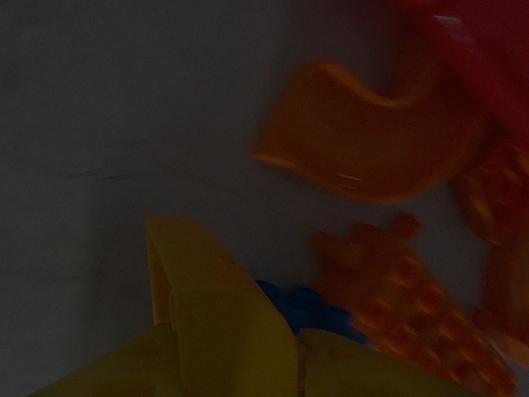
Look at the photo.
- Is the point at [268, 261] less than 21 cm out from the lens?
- Yes
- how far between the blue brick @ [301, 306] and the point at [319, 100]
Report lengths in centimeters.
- Looks like 6.0 cm.
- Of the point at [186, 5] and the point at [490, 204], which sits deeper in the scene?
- The more distant is the point at [490, 204].
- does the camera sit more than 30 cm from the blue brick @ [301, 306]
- No
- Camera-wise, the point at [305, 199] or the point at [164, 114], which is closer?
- The point at [164, 114], it seems.
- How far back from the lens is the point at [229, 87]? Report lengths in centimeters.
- Maybe 12.8 cm.
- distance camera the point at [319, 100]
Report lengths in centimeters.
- Estimated at 13.1 cm.
